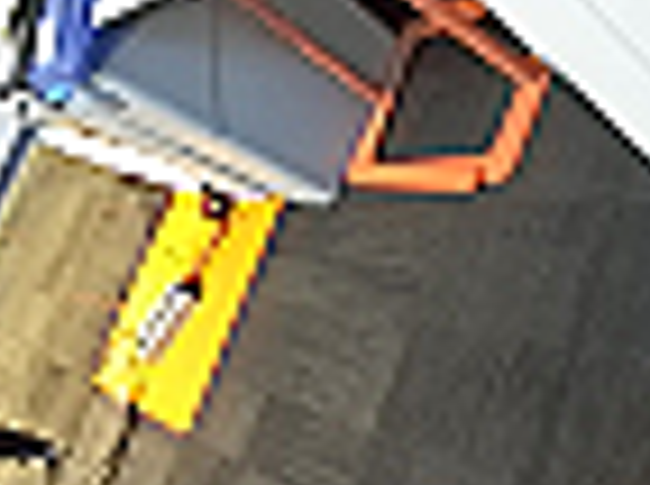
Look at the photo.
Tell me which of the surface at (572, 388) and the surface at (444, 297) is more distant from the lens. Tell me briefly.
The surface at (444, 297).

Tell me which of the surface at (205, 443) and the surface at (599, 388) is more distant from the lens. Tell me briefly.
The surface at (205, 443).

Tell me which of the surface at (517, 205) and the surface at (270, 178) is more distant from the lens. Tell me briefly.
The surface at (270, 178).

